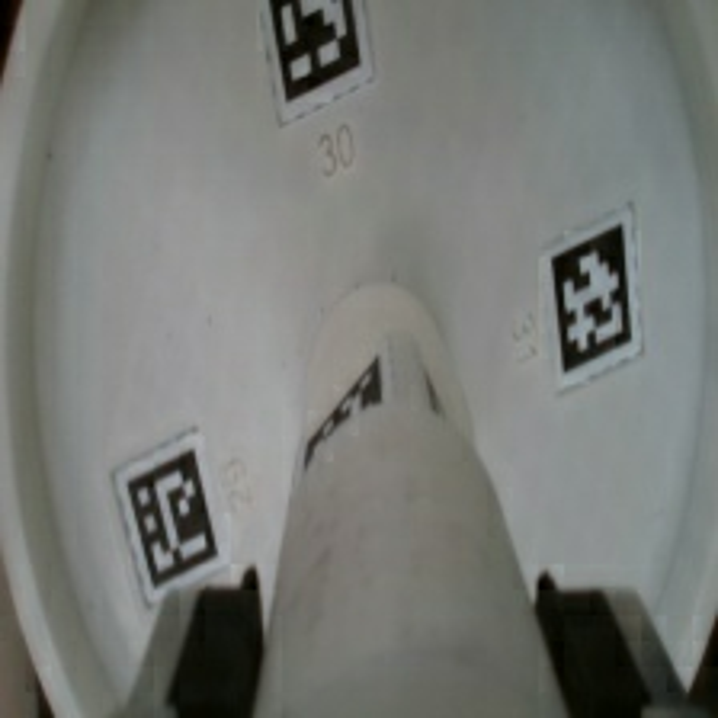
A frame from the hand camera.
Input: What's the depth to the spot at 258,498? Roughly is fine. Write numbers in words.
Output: fifteen centimetres
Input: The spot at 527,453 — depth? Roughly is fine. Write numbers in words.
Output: fifteen centimetres
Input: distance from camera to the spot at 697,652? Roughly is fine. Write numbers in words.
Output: fourteen centimetres
